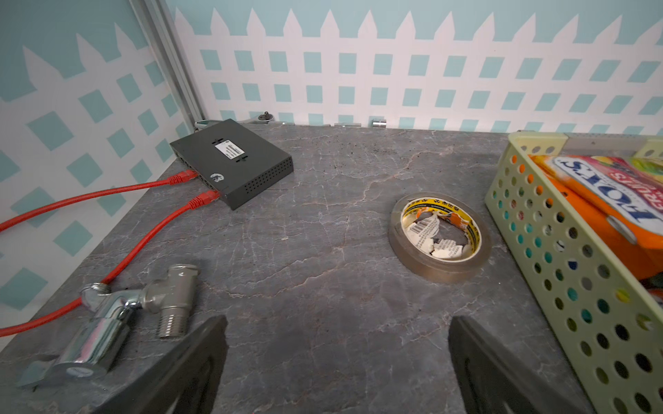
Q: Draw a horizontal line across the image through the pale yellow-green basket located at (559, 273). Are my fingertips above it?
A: no
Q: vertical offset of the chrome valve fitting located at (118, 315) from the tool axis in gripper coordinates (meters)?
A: 0.069 meters down
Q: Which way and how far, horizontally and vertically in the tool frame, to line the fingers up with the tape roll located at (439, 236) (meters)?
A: 0.116 meters right; 0.061 meters down
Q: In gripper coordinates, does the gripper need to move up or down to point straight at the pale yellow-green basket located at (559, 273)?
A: down
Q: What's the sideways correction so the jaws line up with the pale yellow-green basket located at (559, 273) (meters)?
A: 0.181 meters right
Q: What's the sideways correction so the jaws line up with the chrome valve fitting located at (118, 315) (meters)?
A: 0.169 meters left
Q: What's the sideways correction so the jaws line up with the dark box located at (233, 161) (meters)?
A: 0.135 meters left
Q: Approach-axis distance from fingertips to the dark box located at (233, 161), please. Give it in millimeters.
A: 236 millimeters
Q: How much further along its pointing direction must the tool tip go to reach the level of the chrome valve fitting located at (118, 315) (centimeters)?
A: 6.1 centimeters
